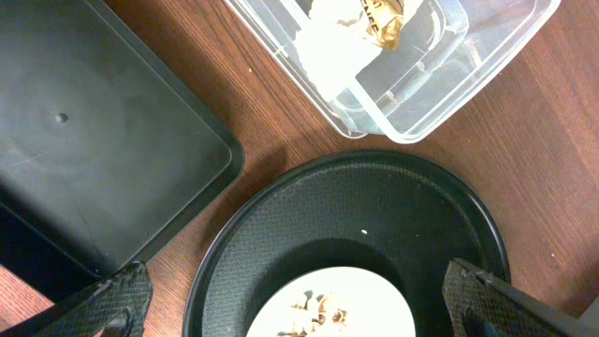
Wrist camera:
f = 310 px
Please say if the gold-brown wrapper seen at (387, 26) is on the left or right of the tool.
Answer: right
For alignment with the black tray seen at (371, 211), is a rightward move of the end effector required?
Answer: yes
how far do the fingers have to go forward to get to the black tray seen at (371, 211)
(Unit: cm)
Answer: 20.1 cm
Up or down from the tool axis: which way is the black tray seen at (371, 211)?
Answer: down
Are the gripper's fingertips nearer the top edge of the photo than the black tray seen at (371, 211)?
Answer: no
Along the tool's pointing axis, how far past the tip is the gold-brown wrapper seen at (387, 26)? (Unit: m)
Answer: 0.225 m
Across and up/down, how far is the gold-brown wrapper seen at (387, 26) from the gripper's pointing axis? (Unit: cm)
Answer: 7.8 cm right, 6.8 cm up
